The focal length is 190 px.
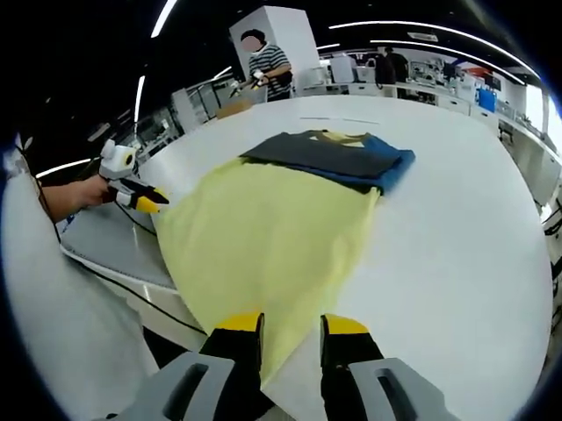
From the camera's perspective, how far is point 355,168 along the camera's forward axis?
0.25 m

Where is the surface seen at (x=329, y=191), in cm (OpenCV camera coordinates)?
(5.6, -4.5, 23.8)

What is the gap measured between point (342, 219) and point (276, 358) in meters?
0.15

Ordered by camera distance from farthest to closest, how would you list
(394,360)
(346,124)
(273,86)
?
(273,86)
(346,124)
(394,360)

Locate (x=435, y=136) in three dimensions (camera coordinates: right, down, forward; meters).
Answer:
(0.361, -0.219, 0.308)

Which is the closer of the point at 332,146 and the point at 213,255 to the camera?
the point at 213,255

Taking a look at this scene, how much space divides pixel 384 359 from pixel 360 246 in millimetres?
124

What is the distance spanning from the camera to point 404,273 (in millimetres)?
137

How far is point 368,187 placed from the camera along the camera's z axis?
217mm

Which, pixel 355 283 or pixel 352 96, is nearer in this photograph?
pixel 355 283

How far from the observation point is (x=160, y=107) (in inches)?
141.87

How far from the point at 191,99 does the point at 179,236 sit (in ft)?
19.29

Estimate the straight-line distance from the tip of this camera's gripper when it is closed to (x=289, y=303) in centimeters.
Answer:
2.1

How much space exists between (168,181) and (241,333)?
0.56 m

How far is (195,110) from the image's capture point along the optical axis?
423.5 centimetres

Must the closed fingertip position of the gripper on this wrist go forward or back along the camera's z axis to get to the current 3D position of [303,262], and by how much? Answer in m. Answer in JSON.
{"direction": "forward", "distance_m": 0.044}

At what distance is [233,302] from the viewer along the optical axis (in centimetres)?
16.0

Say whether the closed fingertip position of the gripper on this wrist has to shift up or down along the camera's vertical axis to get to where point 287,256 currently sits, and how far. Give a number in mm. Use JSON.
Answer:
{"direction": "up", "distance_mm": 25}

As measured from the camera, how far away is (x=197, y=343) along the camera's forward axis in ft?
0.46

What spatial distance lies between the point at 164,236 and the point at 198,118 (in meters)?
5.75

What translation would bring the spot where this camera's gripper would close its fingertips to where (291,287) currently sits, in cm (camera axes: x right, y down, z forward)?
(-0.8, -0.2, 2.8)

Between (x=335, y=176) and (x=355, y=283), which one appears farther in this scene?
(x=335, y=176)

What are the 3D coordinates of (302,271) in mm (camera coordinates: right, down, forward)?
(14, 41, 164)

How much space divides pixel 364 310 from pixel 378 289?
0.83 inches

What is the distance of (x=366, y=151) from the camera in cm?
28.8

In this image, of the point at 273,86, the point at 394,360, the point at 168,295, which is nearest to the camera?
the point at 394,360

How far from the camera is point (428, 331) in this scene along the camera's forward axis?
95 mm
